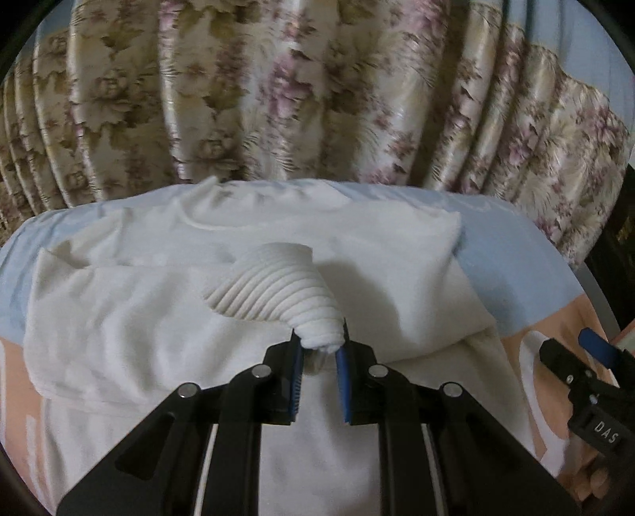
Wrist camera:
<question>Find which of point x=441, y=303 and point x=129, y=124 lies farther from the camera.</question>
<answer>point x=129, y=124</answer>
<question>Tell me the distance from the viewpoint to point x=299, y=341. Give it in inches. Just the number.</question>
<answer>3.7</answer>
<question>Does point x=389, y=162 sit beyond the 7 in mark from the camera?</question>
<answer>yes</answer>
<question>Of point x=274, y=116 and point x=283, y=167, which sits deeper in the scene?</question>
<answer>point x=283, y=167</answer>
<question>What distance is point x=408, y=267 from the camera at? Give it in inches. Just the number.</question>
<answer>7.7</answer>
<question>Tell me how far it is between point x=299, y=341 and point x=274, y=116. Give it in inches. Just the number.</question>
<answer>15.3</answer>
